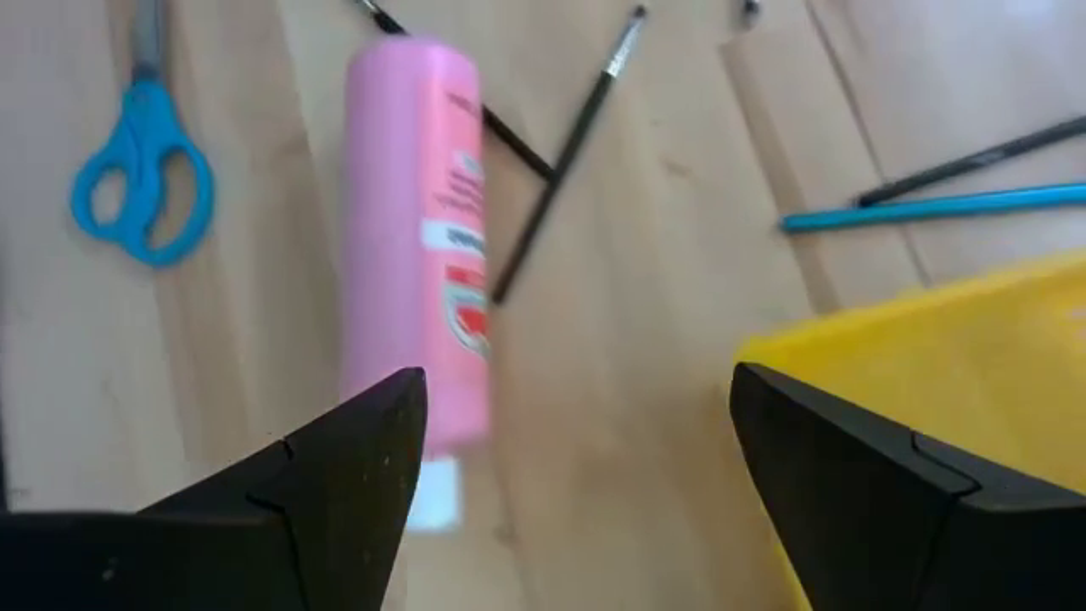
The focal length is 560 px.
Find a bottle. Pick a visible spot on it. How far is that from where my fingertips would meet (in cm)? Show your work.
Where the fingertips would meet: pixel (595, 400), depth ~ 10.9 cm
Bottle: pixel (416, 240), depth ~ 17.6 cm
Ahead = object depth - fingertip depth = 17.6 - 10.9 = 6.7 cm
Right of the fingertips ~ -5.0 cm
Down from the fingertips ~ -3.9 cm
Straight-line distance = sqrt(ahead**2 + right**2 + down**2) = sqrt(6.7**2 + (-5.0)**2 + (-3.9)**2) = 9.2 cm
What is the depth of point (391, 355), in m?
0.17
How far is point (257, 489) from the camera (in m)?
0.06
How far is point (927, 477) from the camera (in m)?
0.07
